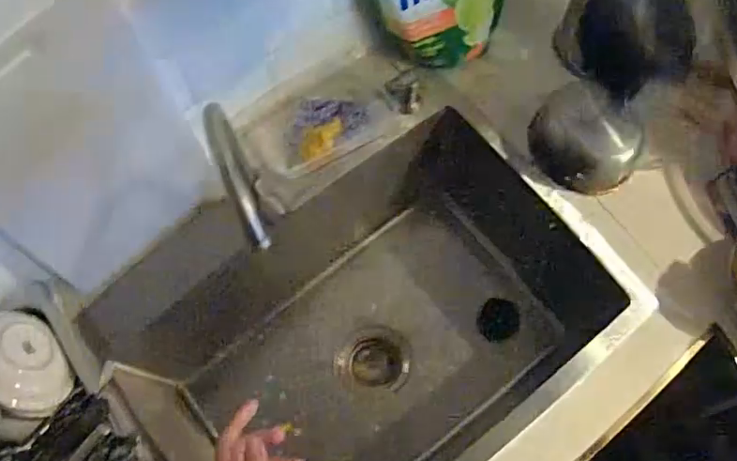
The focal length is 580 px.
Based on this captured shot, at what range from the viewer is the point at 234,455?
18.94 inches

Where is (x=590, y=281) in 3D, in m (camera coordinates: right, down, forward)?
(0.348, 0.072, 0.859)

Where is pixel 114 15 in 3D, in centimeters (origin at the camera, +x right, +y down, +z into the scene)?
(-24.4, -21.8, 49.8)

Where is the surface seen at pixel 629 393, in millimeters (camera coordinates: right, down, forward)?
(305, 181, 605)

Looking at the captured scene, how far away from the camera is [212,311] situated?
2.526ft

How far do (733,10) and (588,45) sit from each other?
0.430 ft

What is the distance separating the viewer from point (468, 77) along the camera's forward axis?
77.6cm

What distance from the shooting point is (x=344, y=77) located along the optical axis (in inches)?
28.35

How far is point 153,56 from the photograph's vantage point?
1.852 ft

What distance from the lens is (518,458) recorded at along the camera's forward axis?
58.3cm

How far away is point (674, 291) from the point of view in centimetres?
64.6

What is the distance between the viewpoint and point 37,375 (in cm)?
56.6

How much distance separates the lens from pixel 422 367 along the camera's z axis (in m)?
0.84
